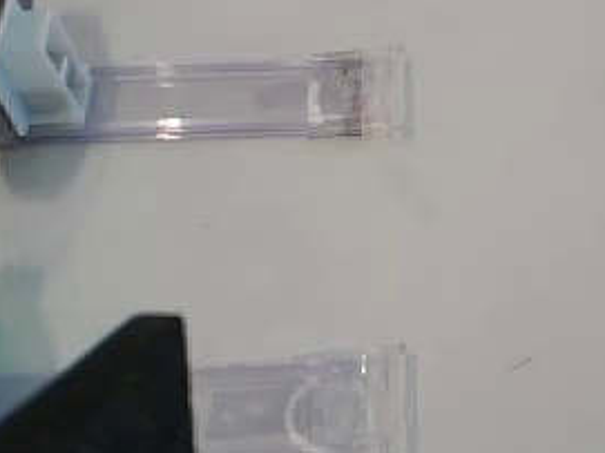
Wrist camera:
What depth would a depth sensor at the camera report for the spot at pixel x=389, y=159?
About 15.4 in
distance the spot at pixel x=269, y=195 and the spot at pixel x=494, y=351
About 3.9 in
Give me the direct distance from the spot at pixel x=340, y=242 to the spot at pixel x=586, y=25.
About 5.3 in
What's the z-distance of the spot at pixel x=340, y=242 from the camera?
About 14.7 in
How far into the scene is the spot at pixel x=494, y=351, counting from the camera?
About 13.6 in
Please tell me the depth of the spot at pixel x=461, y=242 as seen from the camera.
About 14.5 in
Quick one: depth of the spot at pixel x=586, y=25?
About 16.3 in
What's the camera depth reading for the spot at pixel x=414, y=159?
About 15.3 in
